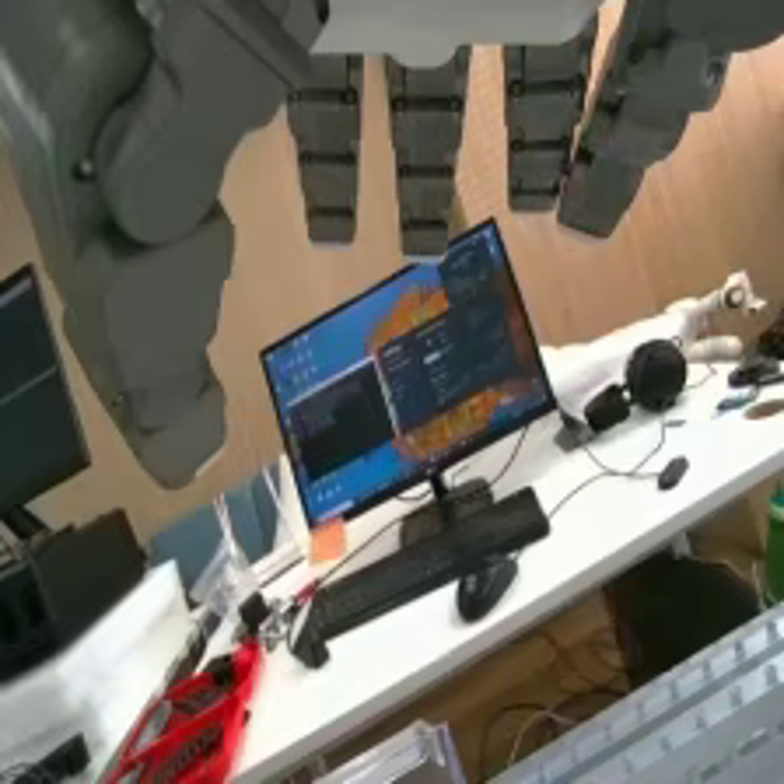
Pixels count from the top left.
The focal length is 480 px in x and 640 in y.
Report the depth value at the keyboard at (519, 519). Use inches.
It's roughly 30.8 inches from the lens.
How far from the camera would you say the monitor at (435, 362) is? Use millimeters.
Estimated at 984 millimeters.
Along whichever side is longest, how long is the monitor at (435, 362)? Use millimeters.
around 539 millimeters
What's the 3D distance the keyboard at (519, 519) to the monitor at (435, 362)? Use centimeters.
It comes to 31.0 centimeters.
